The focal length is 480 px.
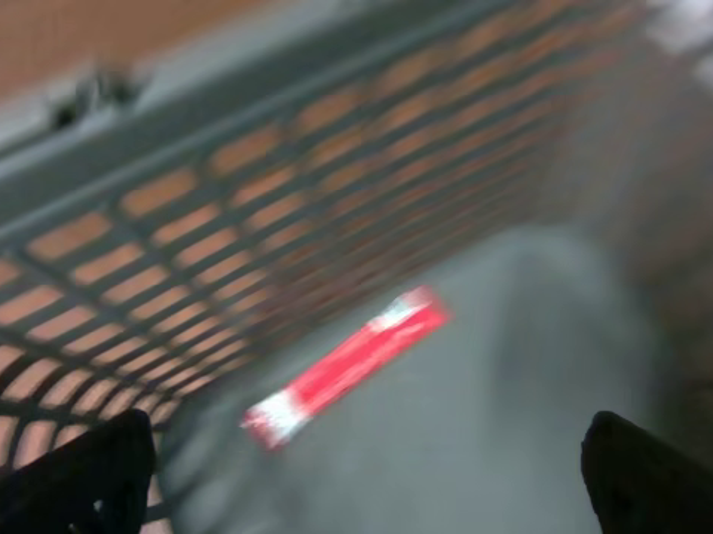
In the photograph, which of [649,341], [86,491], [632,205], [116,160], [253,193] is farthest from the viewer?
[649,341]

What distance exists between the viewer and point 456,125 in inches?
9.58

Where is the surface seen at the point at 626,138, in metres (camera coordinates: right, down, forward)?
(0.158, -0.075, 0.278)

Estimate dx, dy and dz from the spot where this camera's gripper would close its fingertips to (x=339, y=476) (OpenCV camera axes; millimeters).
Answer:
(-12, 111, 236)

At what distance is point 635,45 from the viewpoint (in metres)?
0.236

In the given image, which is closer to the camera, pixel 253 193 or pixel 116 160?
pixel 116 160

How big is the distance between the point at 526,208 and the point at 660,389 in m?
0.157

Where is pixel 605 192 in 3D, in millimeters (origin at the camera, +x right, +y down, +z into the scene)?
(166, -50, 318)

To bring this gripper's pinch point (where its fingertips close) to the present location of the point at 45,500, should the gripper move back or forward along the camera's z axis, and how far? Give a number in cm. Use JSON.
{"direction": "back", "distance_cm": 2.6}

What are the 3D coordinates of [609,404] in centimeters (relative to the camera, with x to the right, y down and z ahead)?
(17.4, 9.4, 32.7)

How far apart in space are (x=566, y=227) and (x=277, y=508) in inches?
11.63

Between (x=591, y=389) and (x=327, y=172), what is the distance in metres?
0.244

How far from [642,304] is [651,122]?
141 millimetres

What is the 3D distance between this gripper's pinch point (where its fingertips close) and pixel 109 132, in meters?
0.131

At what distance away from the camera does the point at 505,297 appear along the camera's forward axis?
36.3 centimetres

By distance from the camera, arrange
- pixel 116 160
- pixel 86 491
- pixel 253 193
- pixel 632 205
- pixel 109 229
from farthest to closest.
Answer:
pixel 632 205 > pixel 253 193 > pixel 109 229 > pixel 116 160 > pixel 86 491

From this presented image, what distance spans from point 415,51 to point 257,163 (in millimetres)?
78

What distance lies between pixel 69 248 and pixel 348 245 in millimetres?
146

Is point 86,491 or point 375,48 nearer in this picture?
point 86,491

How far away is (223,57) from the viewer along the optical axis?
0.163m

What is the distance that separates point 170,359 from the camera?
0.293 m

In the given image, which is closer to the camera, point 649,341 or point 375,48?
point 375,48

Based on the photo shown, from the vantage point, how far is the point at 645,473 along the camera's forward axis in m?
0.074

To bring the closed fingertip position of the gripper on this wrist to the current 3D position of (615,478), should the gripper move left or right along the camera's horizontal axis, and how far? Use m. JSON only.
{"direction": "right", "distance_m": 0.044}

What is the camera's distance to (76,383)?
257 mm

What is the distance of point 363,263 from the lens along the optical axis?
1.035 feet

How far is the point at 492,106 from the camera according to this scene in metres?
0.243
